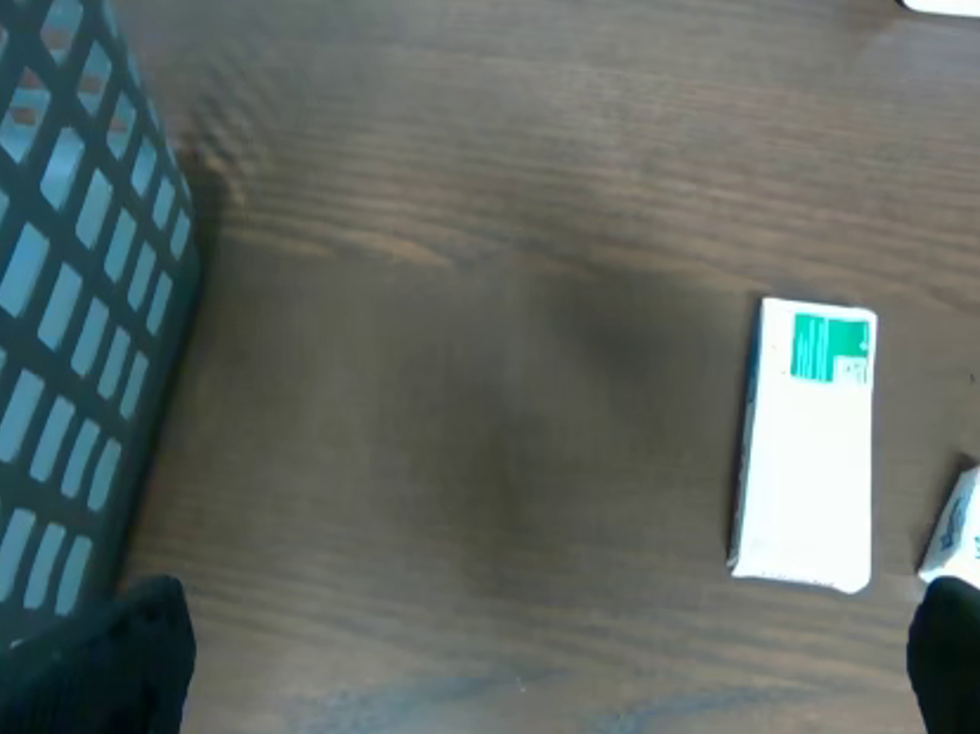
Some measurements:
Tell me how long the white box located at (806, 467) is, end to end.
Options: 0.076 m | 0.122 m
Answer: 0.122 m
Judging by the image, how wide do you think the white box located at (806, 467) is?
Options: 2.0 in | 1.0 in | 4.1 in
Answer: 2.0 in
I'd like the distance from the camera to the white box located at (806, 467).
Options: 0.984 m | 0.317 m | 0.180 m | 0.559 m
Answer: 0.317 m
